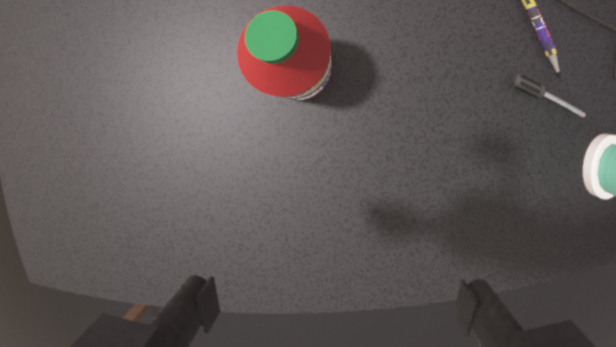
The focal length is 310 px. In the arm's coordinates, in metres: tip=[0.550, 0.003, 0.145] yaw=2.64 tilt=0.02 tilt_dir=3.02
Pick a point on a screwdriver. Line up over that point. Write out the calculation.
Screwdriver: at (539, 92)
Going straight down, the gripper lands at: (334, 179)
Gap right in the image ≈ 0.234 m
Gap up in the image ≈ 0.106 m
Image right, in the arm's axes = (cos(yaw), sin(yaw)) = (cos(2.64), sin(2.64)) = (-0.877, 0.481)
Image up, in the arm's axes = (-sin(yaw), cos(yaw)) = (-0.481, -0.877)
Move = gap right × image right + gap up × image up = 0.234 × (-0.877, 0.481) + 0.106 × (-0.481, -0.877) = (-0.256, 0.020) m
Goal = tip + move = (0.550, 0.003) + (-0.256, 0.020) = (0.294, 0.023) m
Distance to move = √((-0.256)² + 0.020²) = 0.257 m
Lined up before the move (within 0.02 m)? 0.257 ≥ 0.02, so no
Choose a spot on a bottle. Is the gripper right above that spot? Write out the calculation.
Bottle: at (278, 46)
Going straight down, the gripper lands at: (334, 179)
Gap right in the image ≈ -0.033 m
Gap up in the image ≈ 0.110 m
Image right, in the arm's axes = (cos(yaw), sin(yaw)) = (cos(2.64), sin(2.64)) = (-0.877, 0.481)
Image up, in the arm's axes = (-sin(yaw), cos(yaw)) = (-0.481, -0.877)
Move = gap right × image right + gap up × image up = -0.033 × (-0.877, 0.481) + 0.110 × (-0.481, -0.877) = (-0.024, -0.112) m
Goal = tip + move = (0.550, 0.003) + (-0.024, -0.112) = (0.526, -0.109) m
Distance to move = √((-0.024)² + (-0.112)²) = 0.115 m
Lined up (within 0.02 m)? 0.115 ≥ 0.02, so no
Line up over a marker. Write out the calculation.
Marker: at (538, 25)
Going straight down, the gripper lands at: (334, 179)
Gap right in the image ≈ 0.237 m
Gap up in the image ≈ 0.188 m
Image right, in the arm's axes = (cos(yaw), sin(yaw)) = (cos(2.64), sin(2.64)) = (-0.877, 0.481)
Image up, in the arm's axes = (-sin(yaw), cos(yaw)) = (-0.481, -0.877)
Move = gap right × image right + gap up × image up = 0.237 × (-0.877, 0.481) + 0.188 × (-0.481, -0.877) = (-0.298, -0.051) m
Goal = tip + move = (0.550, 0.003) + (-0.298, -0.051) = (0.252, -0.048) m
Distance to move = √((-0.298)² + (-0.051)²) = 0.302 m
Lined up before the move (within 0.02 m)? 0.302 ≥ 0.02, so no
